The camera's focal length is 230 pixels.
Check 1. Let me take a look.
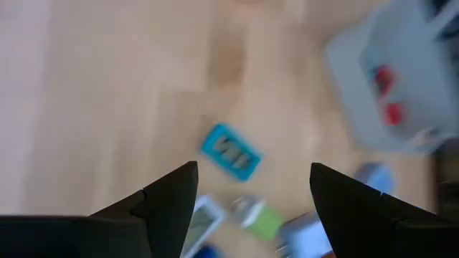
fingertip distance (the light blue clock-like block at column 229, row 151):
15.1 centimeters.
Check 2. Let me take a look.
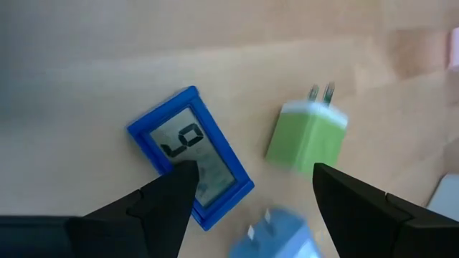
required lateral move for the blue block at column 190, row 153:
Left.
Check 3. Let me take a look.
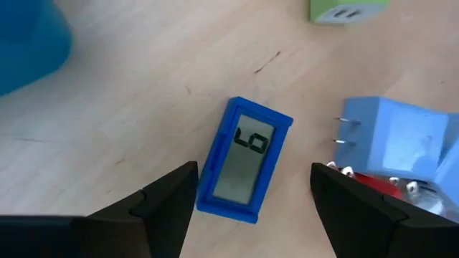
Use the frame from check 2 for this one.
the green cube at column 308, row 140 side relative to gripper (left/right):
Right.
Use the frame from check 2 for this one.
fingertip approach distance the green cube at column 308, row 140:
1.7 centimeters.
